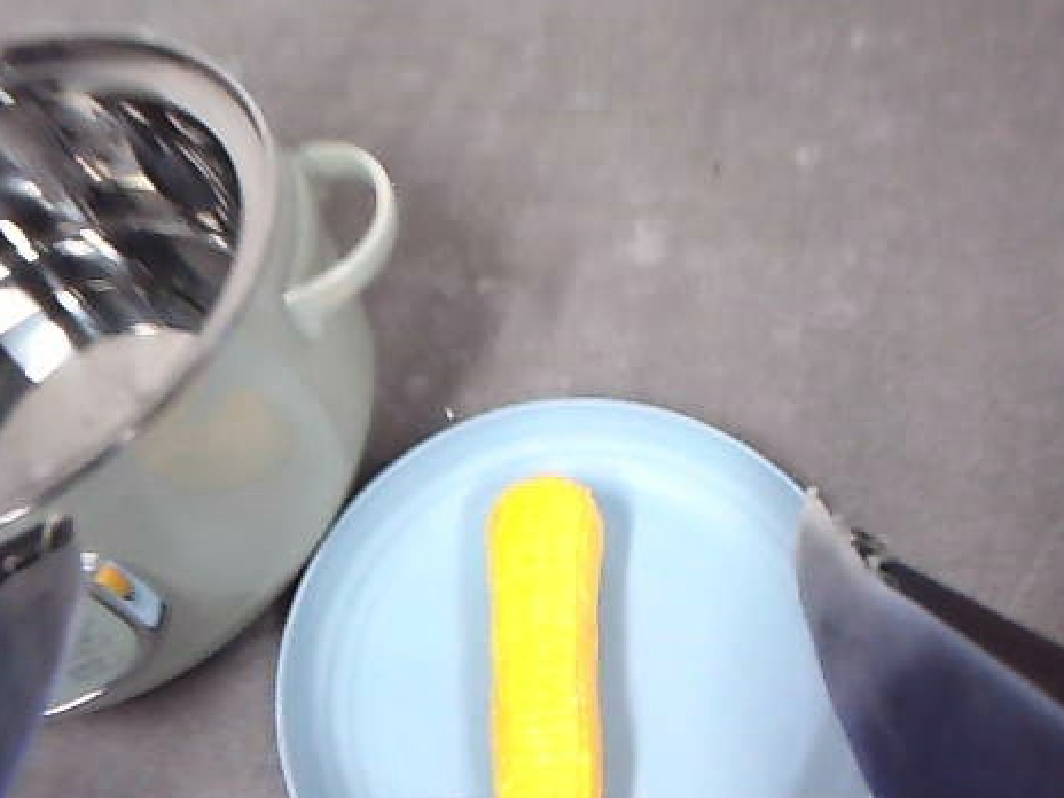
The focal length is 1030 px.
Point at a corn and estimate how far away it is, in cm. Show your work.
Location: (544, 537)
Endpoints: (494, 685), (597, 685)
Size in the image = 597 - 494 = 103 px
Real size: about 3.3 cm
Distance = focal length * real size / size in the image = 1030 * 3.3 / 103 = 33.0 cm
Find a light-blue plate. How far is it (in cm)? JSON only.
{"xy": [773, 755], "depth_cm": 9.9}
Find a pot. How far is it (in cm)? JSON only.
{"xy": [49, 292], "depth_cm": 46.3}
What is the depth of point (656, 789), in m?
0.33
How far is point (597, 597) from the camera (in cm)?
35.6
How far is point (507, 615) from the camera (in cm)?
34.2
